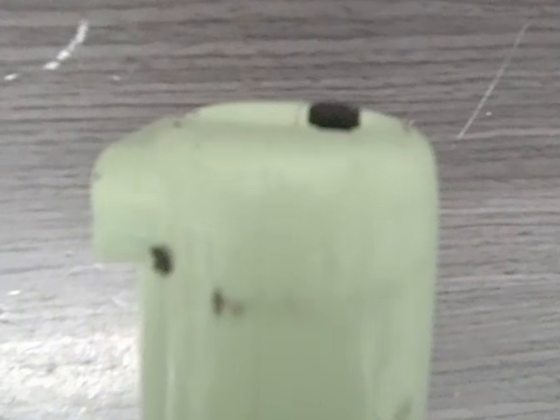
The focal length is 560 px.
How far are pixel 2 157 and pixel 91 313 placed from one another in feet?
0.127

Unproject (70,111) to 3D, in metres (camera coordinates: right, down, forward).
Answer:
(-0.044, -0.020, 0.118)

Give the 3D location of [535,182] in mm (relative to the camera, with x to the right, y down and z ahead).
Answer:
(62, -7, 135)

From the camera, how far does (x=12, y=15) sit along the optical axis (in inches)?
4.36

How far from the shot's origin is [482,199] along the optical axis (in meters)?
0.135

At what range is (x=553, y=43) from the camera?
124mm

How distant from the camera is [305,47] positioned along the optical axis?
0.390ft

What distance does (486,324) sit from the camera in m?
0.147

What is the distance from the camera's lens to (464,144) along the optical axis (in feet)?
0.427

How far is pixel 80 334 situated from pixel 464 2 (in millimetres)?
112

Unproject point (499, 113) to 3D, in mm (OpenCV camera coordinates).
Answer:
(51, -21, 128)

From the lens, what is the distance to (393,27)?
11.9 cm

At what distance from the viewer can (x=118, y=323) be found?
13.6 centimetres

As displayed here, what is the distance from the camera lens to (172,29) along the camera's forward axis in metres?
0.115
